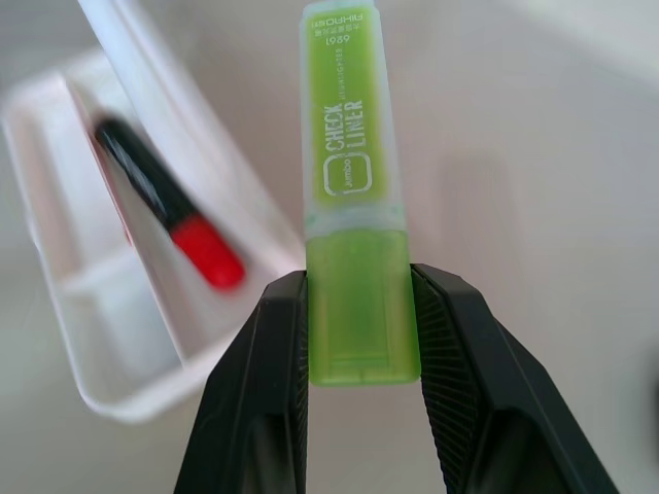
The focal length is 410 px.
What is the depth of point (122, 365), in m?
0.166
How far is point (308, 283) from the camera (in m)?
0.092
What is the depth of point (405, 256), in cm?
9.2
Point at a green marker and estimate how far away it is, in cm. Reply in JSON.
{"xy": [362, 324], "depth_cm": 8.6}
